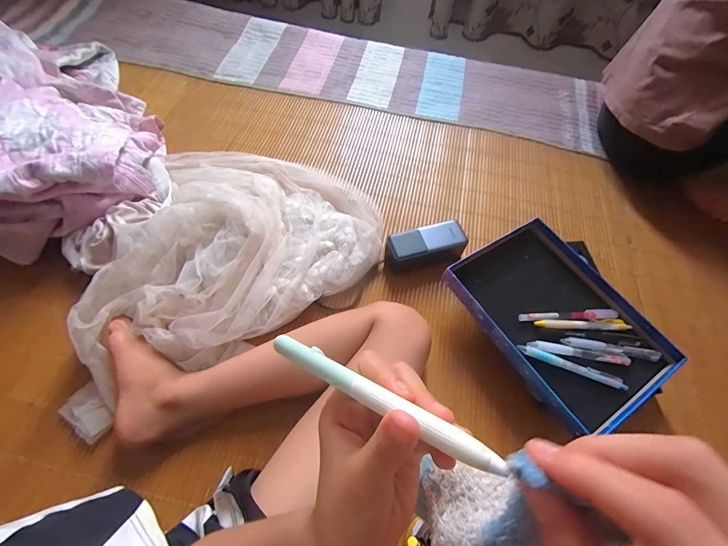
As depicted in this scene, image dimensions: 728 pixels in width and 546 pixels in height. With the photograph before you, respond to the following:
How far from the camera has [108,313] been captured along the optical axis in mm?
450

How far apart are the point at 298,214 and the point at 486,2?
1.236 metres

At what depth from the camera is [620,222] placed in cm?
66.3

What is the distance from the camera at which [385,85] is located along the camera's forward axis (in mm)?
867

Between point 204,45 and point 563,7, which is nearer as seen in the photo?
point 204,45

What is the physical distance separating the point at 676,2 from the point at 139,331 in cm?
103.5

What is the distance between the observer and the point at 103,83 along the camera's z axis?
75.6 cm

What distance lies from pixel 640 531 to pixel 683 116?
77.2cm

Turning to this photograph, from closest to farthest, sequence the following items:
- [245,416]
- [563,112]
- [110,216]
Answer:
[245,416] → [110,216] → [563,112]

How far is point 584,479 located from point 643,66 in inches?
32.69

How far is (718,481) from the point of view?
3.45 inches

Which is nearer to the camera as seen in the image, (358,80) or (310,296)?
(310,296)

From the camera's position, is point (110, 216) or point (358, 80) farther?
point (358, 80)

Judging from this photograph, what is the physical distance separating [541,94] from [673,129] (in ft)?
1.123

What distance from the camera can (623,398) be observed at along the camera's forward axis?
433mm

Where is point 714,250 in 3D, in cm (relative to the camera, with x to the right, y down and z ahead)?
(66.7, -4.4, 64.2)

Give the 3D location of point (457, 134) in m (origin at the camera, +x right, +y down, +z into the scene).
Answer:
(0.209, -0.312, 0.758)

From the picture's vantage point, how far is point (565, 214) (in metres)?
0.665

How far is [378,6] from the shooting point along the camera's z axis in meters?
1.335

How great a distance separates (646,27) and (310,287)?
0.853 m

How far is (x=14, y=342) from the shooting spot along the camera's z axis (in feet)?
1.682

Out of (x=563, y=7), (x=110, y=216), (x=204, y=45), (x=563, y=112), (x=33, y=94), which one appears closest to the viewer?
(x=110, y=216)

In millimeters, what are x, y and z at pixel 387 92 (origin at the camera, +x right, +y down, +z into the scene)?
(60, -460, 857)
